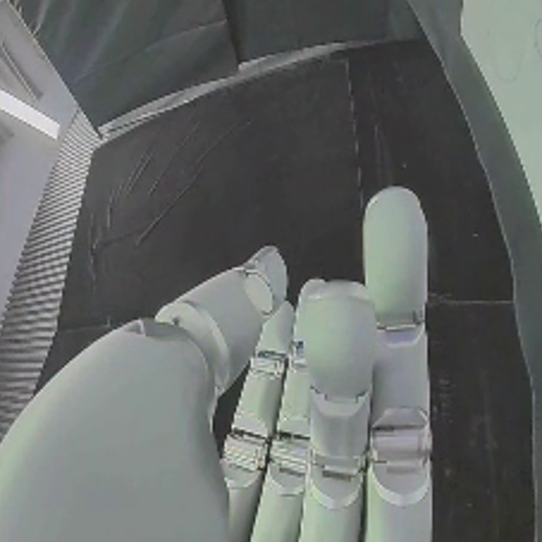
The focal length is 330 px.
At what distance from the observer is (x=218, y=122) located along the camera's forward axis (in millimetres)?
1190

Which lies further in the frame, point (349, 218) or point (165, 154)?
point (165, 154)

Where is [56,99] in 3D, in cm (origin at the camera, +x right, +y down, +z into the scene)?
(-143.1, -108.7, 193.6)

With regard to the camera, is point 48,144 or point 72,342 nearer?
point 72,342

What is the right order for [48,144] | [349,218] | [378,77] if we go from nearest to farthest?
[349,218] → [378,77] → [48,144]

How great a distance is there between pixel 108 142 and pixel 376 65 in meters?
1.14

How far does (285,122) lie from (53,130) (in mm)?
1385

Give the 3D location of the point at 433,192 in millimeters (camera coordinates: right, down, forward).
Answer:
(446, -186, 872)

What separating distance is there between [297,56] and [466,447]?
1.18 m

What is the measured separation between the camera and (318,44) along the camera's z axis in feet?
3.96

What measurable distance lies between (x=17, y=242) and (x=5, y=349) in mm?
509

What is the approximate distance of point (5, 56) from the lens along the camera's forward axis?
186.6 centimetres

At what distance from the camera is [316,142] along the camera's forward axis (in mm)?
1027

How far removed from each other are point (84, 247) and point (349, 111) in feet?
3.36

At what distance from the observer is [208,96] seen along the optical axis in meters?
1.28

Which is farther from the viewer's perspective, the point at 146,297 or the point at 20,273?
the point at 20,273

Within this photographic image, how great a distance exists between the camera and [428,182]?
0.89m

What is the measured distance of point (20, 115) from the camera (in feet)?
4.38

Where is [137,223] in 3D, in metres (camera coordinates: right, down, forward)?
(-0.461, -0.150, 1.092)

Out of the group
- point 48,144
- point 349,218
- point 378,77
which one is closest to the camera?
point 349,218

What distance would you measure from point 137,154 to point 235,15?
58.3 cm

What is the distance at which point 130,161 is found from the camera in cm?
126.1

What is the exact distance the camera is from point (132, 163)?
4.093 ft
